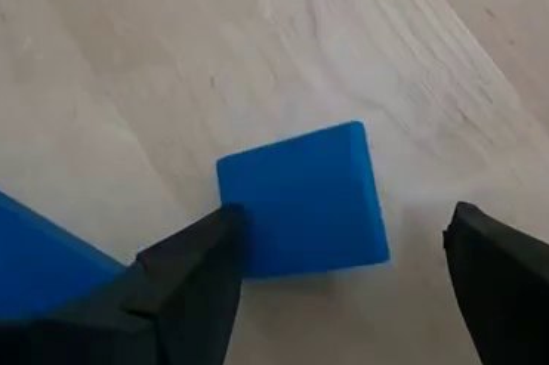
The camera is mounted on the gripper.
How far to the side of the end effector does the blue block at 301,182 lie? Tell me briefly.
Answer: 12 mm to the left, more or less.
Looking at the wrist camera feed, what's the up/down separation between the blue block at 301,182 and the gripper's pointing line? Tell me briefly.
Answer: About 9 mm up.
